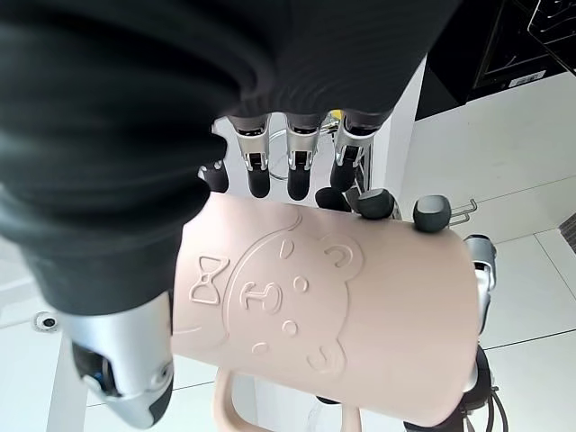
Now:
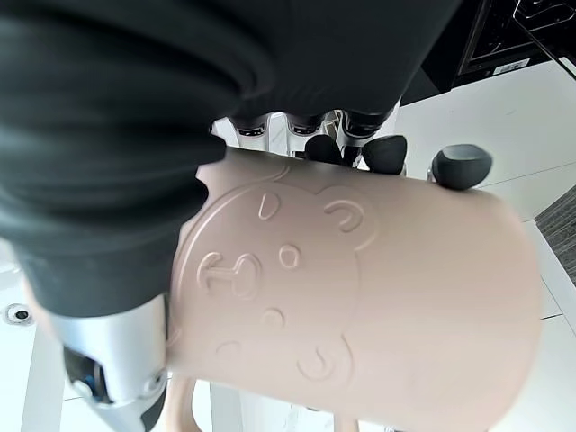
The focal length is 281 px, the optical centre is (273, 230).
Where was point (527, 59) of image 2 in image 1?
[543, 71]
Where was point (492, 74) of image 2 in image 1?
[508, 86]
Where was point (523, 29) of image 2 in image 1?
[538, 42]
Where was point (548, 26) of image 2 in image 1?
[563, 38]
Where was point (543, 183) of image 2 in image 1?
[566, 191]
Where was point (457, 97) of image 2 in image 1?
[472, 111]
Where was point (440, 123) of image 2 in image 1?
[456, 135]
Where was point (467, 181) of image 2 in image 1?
moved
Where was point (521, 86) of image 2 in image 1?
[538, 97]
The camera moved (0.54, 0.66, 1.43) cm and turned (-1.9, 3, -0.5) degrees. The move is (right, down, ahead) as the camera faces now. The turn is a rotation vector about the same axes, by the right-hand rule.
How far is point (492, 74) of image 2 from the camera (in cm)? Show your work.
In image 1: (508, 86)
Lens distortion: small
With the camera's turn undone = (508, 86) rotated by (1.9, -3, 0.5) degrees = (489, 82)
Parallax in y = 82 - 74 = 8 px, too small to triangulate
Estimated depth ~ 46.3 cm
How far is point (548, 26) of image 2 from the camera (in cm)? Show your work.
In image 1: (563, 38)
Lens distortion: too large to triangulate
Estimated depth ~ 40.0 cm
